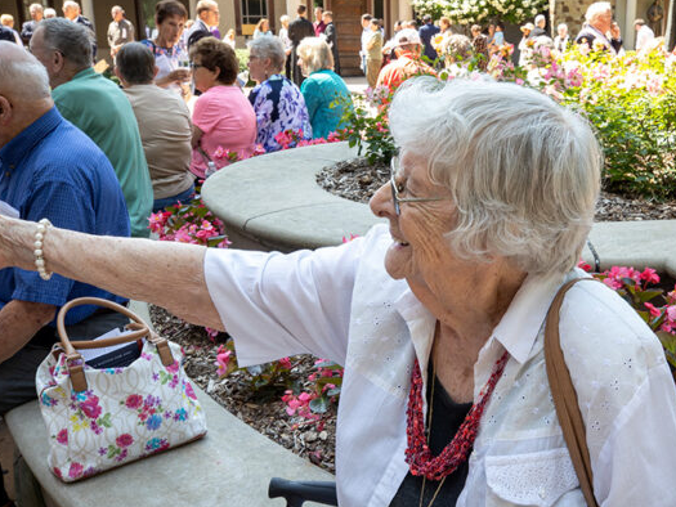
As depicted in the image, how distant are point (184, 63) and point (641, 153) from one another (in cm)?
873

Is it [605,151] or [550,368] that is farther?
[605,151]

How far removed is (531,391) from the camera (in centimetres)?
136

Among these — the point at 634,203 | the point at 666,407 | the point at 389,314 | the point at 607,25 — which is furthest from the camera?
the point at 607,25

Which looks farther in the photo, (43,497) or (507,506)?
(43,497)

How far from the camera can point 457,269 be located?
1.46 metres

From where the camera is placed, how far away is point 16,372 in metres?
2.66

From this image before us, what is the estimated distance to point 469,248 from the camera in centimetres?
139

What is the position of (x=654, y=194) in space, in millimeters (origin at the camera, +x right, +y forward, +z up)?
(1738, 4127, 321)

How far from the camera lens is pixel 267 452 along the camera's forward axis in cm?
238

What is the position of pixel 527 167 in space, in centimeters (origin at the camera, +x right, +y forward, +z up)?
(33, 133, 15)

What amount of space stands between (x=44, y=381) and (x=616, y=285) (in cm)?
170

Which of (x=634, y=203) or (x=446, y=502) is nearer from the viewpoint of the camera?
(x=446, y=502)

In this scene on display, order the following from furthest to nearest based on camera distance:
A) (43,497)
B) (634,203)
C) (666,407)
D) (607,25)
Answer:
(607,25)
(634,203)
(43,497)
(666,407)

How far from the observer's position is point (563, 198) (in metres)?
1.35

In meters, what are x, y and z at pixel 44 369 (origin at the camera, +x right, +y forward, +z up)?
(-0.84, 2.23, -0.33)

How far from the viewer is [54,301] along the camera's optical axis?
8.00 feet

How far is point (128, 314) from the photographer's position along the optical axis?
2.35 m

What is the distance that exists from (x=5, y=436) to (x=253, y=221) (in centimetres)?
162

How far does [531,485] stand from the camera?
1302 millimetres

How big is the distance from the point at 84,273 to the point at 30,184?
107cm

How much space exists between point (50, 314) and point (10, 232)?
91 centimetres

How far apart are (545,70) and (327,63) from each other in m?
2.45
